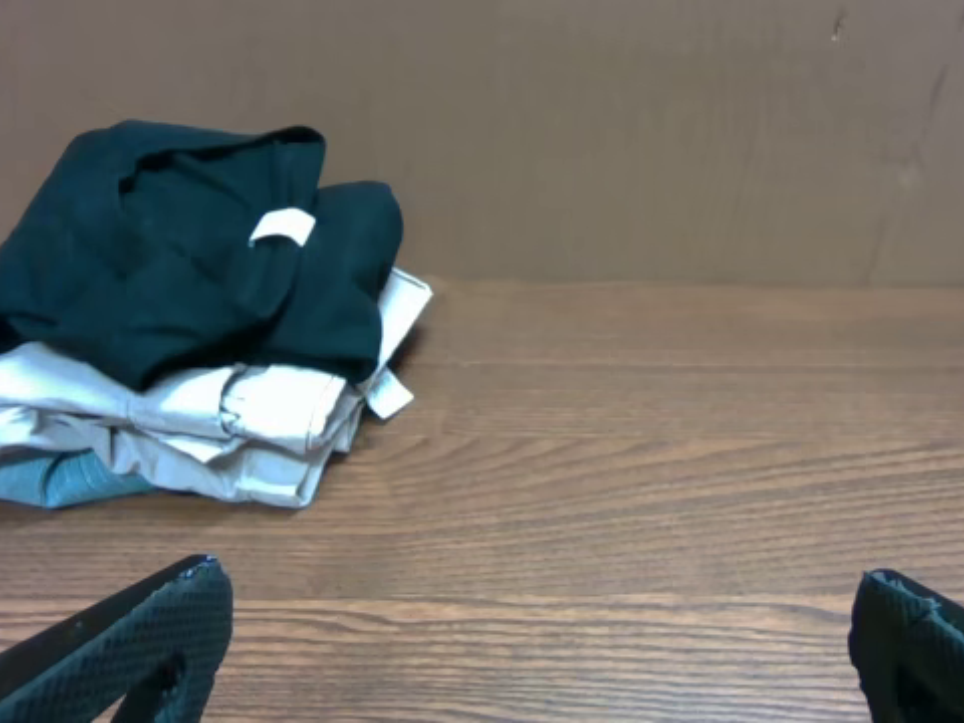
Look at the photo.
In a straight line, how far is the cloth seen at (x=127, y=280) from the fingertips? -> 289 millimetres
The small white label seen at (x=288, y=221), left of the hand or right of it? -> left
Is the gripper going to be short of the small white label seen at (x=288, y=221) even after moving 210 millimetres in the direction it points? Yes or no? -> yes
